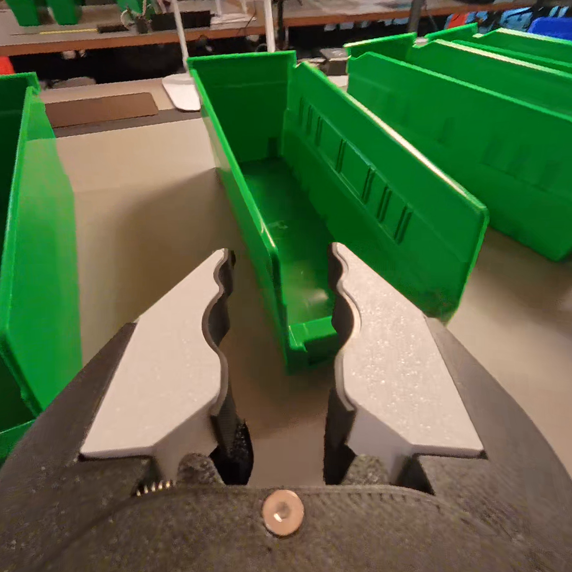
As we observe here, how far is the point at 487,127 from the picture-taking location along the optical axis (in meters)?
0.276

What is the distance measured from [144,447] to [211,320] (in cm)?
3.9

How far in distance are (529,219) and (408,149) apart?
0.159m

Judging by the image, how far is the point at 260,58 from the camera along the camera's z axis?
0.321 metres

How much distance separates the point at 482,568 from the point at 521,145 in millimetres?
302

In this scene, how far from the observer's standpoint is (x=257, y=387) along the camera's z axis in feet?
0.665

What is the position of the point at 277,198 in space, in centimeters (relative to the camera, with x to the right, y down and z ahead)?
(-0.9, -8.7, 33.7)

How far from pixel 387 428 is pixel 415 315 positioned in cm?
3.8

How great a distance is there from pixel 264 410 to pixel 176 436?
13.6cm

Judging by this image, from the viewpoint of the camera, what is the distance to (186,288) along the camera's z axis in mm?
105

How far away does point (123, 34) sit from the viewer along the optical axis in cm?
135.0

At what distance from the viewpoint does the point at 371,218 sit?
0.240 m

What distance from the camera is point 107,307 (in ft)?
0.789

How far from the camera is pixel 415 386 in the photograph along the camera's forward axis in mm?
75

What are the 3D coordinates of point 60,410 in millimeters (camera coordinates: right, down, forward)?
(-47, 26, 69)

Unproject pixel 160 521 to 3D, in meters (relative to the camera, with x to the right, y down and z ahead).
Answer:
(-0.019, 0.035, 0.049)

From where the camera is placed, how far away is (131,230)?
300 millimetres
